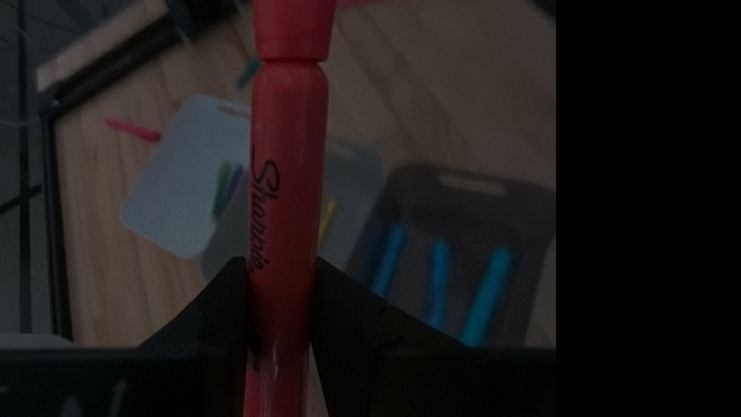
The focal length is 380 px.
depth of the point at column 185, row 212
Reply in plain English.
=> The depth is 522 mm.
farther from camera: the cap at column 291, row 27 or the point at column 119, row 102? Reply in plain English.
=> The point at column 119, row 102 is more distant.
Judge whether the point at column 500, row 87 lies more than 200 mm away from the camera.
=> yes
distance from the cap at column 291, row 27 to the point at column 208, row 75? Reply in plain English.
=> Just about 579 mm.
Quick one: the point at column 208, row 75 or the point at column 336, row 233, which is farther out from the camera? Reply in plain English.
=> That's the point at column 208, row 75.
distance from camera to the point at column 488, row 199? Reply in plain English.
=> The camera is 379 mm from the point at column 488, row 199.
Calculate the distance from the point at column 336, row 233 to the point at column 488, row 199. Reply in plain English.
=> Around 156 mm.
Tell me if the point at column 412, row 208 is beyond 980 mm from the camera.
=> no
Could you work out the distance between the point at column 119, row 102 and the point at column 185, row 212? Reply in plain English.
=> It's about 293 mm.
